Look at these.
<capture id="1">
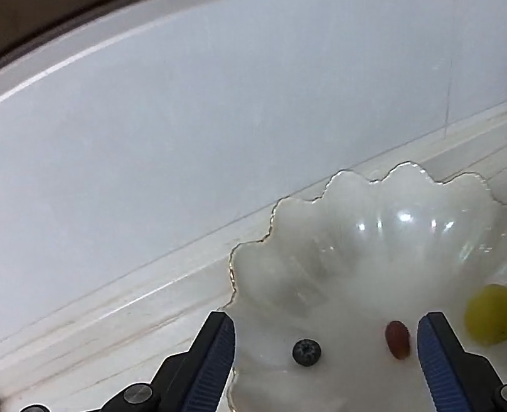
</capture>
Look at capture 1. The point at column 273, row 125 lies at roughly 301 mm from the camera.
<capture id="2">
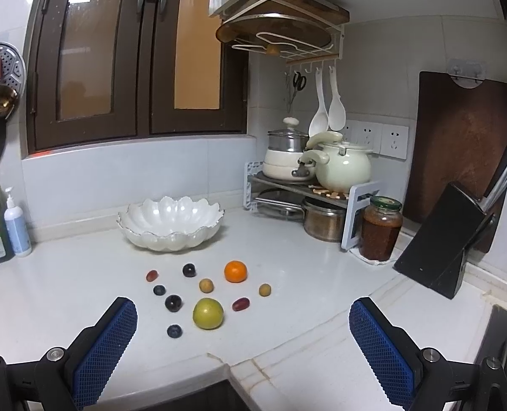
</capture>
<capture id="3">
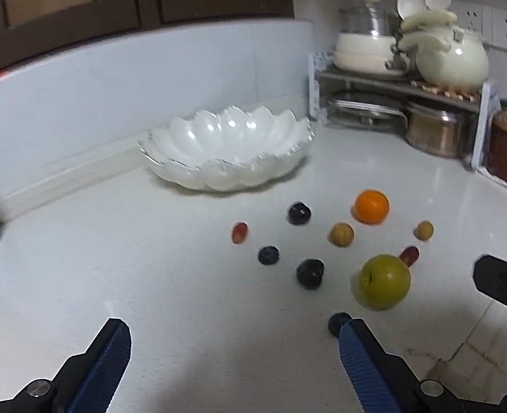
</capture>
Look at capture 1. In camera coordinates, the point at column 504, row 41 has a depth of 338 mm.
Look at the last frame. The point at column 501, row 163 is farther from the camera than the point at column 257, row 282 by 147 mm.
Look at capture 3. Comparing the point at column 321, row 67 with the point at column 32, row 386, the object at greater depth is the point at column 321, row 67.
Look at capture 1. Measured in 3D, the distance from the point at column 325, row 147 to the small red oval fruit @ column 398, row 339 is 175 mm.
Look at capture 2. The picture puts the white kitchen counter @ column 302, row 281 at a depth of 498 mm.
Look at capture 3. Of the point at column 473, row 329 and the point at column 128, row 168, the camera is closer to the point at column 473, row 329.
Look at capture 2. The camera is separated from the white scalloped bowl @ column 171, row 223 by 735 mm.
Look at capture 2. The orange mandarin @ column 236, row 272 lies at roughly 480 mm from the camera.
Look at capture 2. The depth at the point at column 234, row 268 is 483 mm.
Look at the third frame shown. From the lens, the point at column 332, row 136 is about 674 mm away.
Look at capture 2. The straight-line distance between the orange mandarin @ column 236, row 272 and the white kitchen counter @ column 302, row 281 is 135 mm.
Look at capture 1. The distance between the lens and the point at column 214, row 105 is 272 mm.
